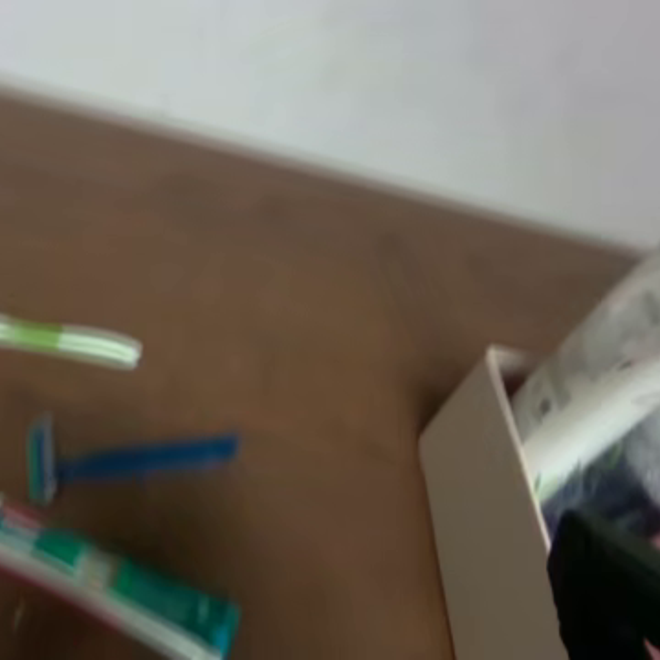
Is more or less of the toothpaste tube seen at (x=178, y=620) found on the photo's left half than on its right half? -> More.
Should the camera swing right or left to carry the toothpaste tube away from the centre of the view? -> Right.
